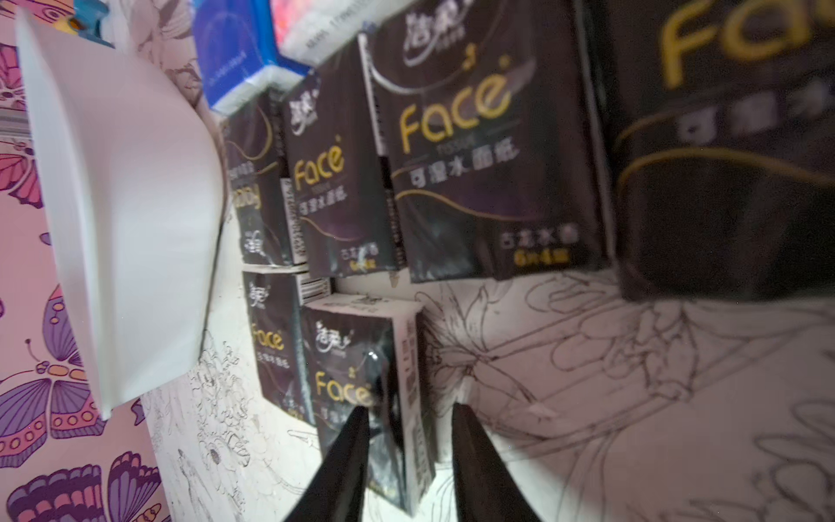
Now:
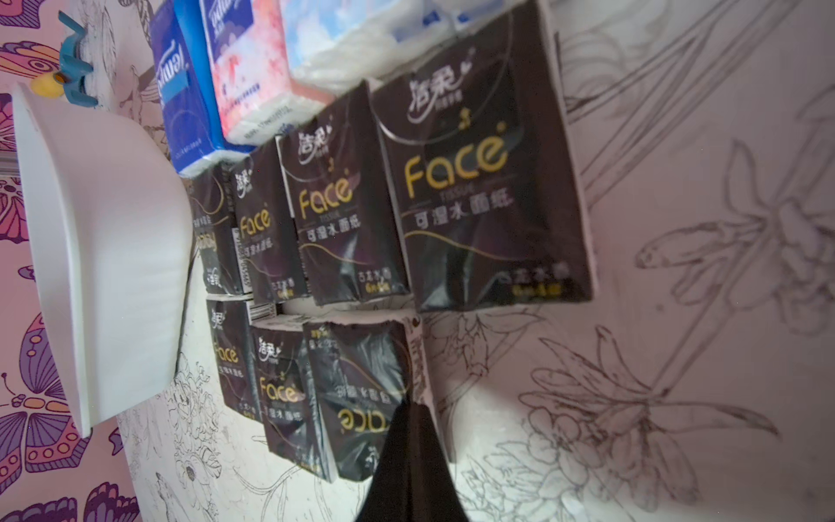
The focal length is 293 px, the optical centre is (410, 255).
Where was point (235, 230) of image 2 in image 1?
[285, 181]
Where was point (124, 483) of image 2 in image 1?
[146, 453]
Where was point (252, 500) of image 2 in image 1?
[285, 497]
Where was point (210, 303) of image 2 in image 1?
[248, 276]
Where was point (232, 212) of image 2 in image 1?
[282, 157]
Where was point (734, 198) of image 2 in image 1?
out of view
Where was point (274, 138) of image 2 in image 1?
[356, 39]
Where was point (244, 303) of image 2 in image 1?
[294, 277]
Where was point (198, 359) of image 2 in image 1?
[226, 339]
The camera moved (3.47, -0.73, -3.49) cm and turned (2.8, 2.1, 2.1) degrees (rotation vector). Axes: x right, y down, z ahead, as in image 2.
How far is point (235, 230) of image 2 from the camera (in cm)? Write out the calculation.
In image 1: (285, 181)
Lens distortion: small
With the camera's turn undone = (285, 181) rotated by (-2.8, -2.1, -2.1) degrees = (271, 200)
Shift in x = 271 − 235 = 36 px
Pixels from centre = 271 − 410 = -139 px
Depth = (focal length × move right − pixels from centre × move ahead) ÷ shift = (293 × 3.47 − (-139) × (-3.49)) ÷ 36 = (1016.71 − 485.11) ÷ 36 = 531.6 ÷ 36 = 14.8 cm
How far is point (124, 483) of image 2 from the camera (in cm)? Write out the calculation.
In image 1: (146, 453)
Lens distortion: small, but non-square pixels can throw off triangulation
Estimated depth ≈ 53.4 cm
